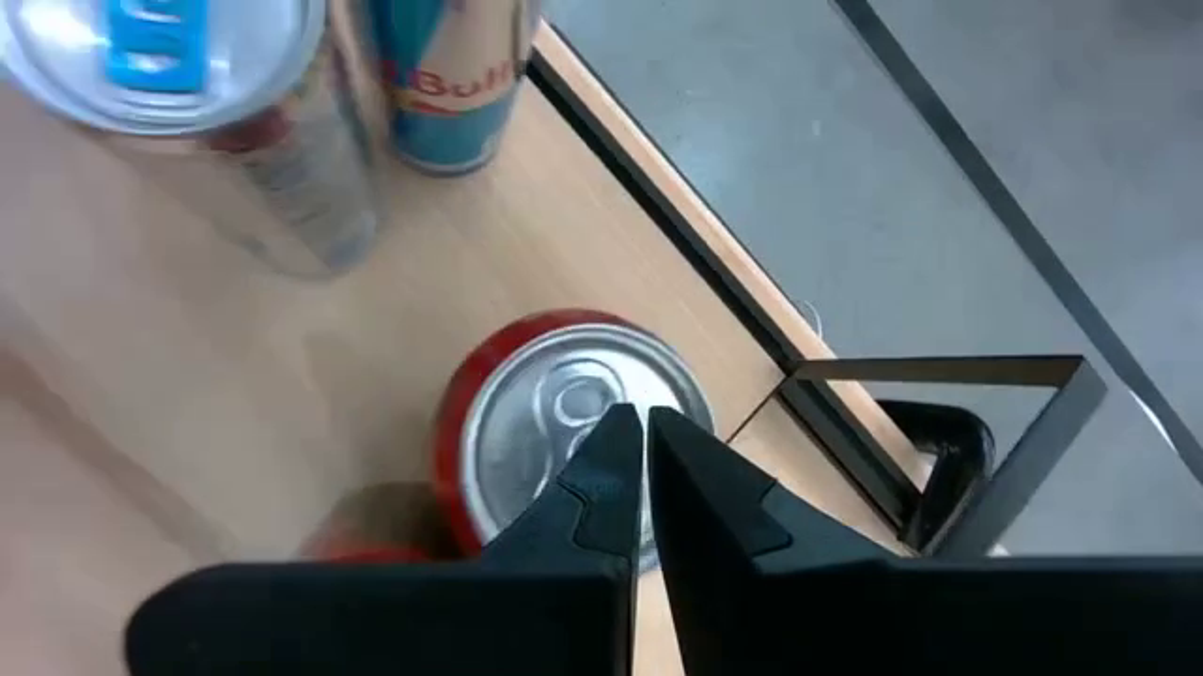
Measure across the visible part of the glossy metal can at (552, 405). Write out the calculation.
Real size ≈ 5.3 cm
Edges: (436, 466), (668, 346)
Apparent size = √((668 - 436)² + (466 - 346)²) = 261 px
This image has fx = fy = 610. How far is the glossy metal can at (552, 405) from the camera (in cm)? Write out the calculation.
Distance = focal length · real size / apparent size = 610 · 5.3 / 261 = 12.4 cm
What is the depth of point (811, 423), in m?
0.31
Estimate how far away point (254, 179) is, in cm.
12.3
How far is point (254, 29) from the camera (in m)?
0.10
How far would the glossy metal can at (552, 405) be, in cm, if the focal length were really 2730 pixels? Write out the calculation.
Distance = focal length · real size / apparent size = 2730 · 5.3 / 261 = 55.4 cm
